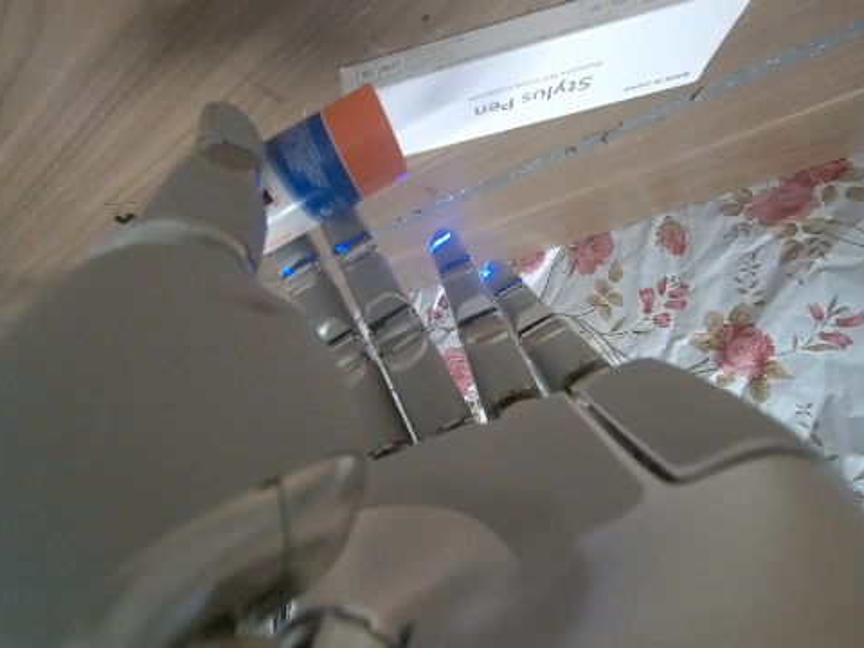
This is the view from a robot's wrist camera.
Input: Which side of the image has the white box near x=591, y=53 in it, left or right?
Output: Right.
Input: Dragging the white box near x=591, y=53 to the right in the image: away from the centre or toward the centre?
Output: Away from the centre.
